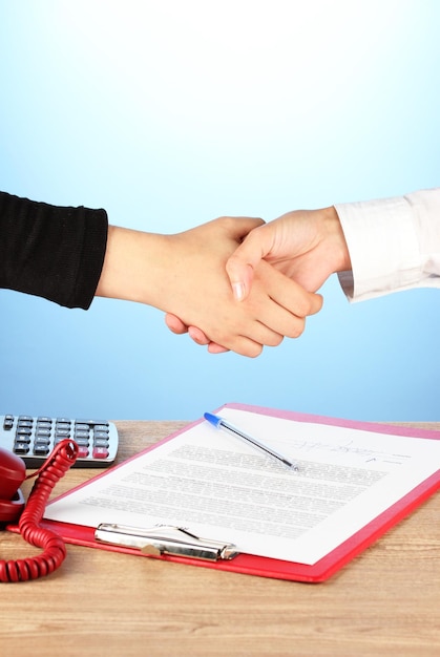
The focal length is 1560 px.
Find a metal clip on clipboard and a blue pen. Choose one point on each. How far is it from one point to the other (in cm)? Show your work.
Metal clip on clipboard: at (165, 542), depth ≈ 114.0 cm
Blue pen: at (246, 438), depth ≈ 133.1 cm
Gap in the image plane ≈ 8.8 cm
Depth gap = 133.1 − 114.0 = 19.1 cm
Distance = √(gap in the image plane² + depth gap²) = √(8.8² + 19.1²) = 21.0 cm
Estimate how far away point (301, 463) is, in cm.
129.1
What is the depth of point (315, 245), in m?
1.570
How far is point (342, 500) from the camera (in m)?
1.221
